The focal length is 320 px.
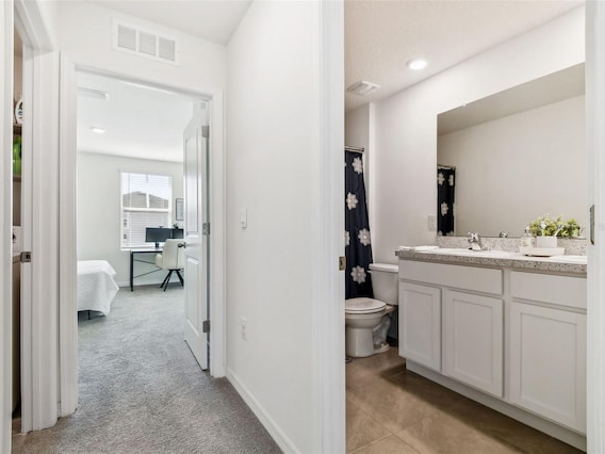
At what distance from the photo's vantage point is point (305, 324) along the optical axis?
1.35 m

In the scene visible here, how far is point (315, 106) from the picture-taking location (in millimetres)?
1268

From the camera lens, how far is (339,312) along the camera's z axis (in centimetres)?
126

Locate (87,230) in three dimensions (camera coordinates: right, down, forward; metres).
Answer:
(-3.68, 0.06, 5.37)

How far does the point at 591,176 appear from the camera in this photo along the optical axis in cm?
75

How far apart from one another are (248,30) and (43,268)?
5.77 ft

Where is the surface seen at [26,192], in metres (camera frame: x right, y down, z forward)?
(-1.43, -0.18, 1.61)

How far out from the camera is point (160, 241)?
584 cm

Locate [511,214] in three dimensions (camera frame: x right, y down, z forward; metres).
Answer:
(1.45, -0.08, 2.24)

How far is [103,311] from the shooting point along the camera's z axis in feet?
11.7

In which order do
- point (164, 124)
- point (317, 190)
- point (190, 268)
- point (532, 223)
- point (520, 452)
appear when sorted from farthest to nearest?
point (164, 124) > point (190, 268) > point (532, 223) > point (520, 452) > point (317, 190)

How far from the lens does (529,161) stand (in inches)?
84.6

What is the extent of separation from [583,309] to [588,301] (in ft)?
3.21

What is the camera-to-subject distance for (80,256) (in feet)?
17.5

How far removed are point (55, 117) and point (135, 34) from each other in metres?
0.72

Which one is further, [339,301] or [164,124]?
[164,124]

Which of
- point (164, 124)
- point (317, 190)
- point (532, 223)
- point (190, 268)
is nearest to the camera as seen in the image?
point (317, 190)

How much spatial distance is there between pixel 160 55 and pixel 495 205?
2.52m

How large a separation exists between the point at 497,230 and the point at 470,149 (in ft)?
2.15

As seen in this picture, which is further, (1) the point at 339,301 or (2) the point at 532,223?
(2) the point at 532,223

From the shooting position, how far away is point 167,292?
5.17 metres

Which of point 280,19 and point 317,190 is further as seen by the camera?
point 280,19

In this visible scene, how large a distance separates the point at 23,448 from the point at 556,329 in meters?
2.61
